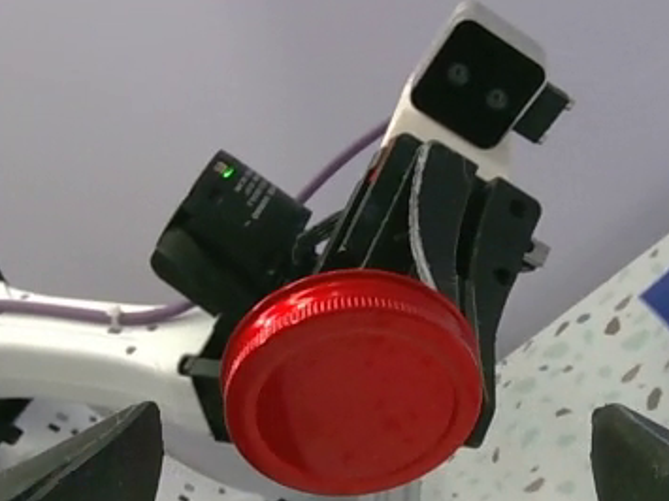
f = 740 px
### The spot at (277, 326) or the spot at (142, 140): which one is farther away from the camera?
The spot at (142, 140)

### Between the spot at (409, 102) and the spot at (603, 247), how far is it, in cm?
Approx. 47.8cm

### Is the spot at (409, 102) more than 60cm from where the picture was taken?
No

